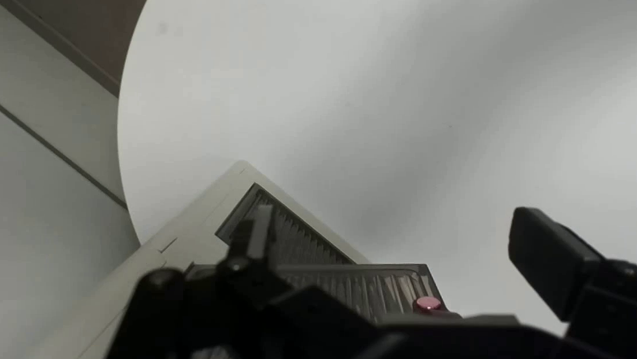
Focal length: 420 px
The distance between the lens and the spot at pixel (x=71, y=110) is 107.2 cm.
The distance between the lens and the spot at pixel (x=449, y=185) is 64.3 cm.
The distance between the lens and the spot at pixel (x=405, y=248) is 67.2 cm.
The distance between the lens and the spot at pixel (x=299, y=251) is 54.7 cm.
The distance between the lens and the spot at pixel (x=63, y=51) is 130.8 cm.
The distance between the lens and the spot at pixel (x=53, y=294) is 63.5 cm.
